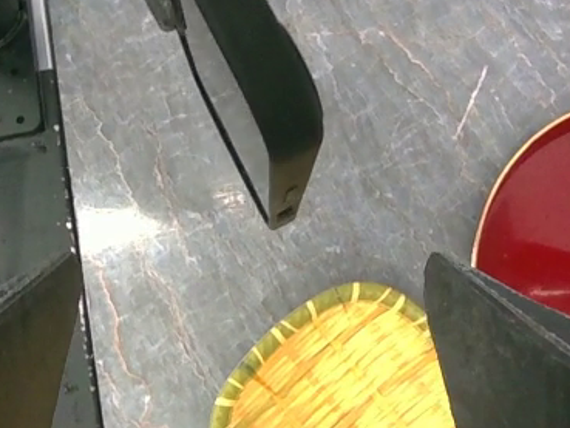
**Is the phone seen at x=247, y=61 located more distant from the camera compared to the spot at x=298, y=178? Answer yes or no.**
no

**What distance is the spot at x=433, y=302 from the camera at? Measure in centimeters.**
about 14.7cm

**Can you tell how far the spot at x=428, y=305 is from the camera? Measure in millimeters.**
about 151mm

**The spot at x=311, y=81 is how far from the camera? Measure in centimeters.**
about 11.1cm

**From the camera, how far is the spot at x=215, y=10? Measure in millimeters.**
about 107mm

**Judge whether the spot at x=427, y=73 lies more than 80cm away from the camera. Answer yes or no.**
no

